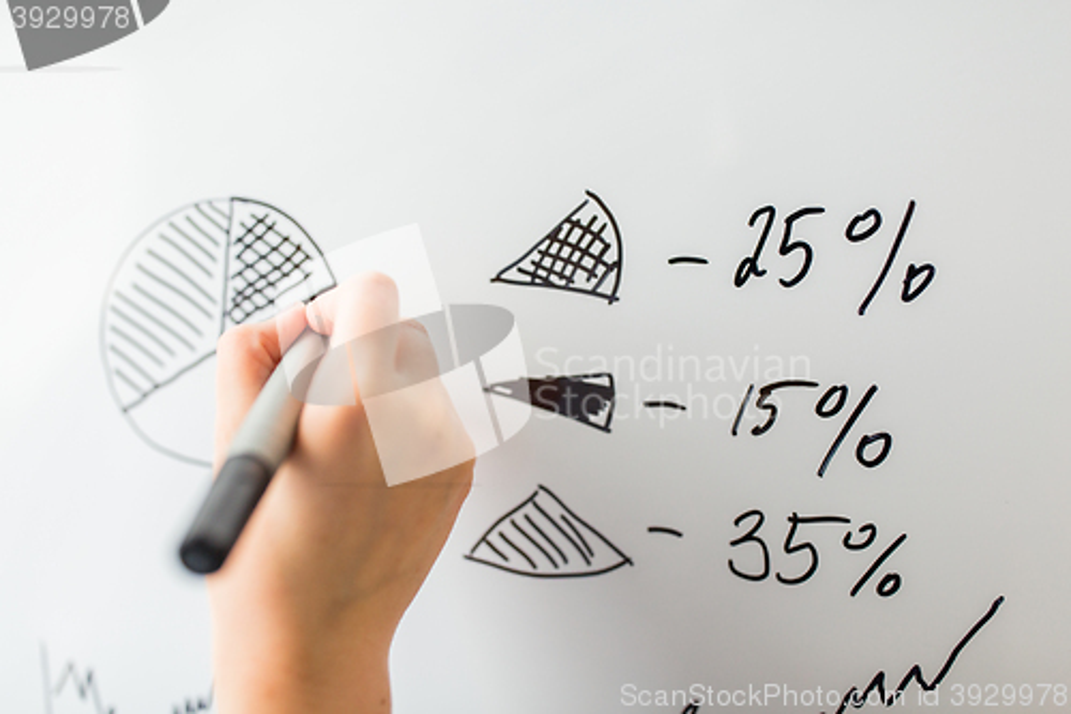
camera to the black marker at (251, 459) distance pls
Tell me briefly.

Close to 28.4 centimeters.

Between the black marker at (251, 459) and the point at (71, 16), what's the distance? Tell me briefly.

I get 25.8 centimeters.

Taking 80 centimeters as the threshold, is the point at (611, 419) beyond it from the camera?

no

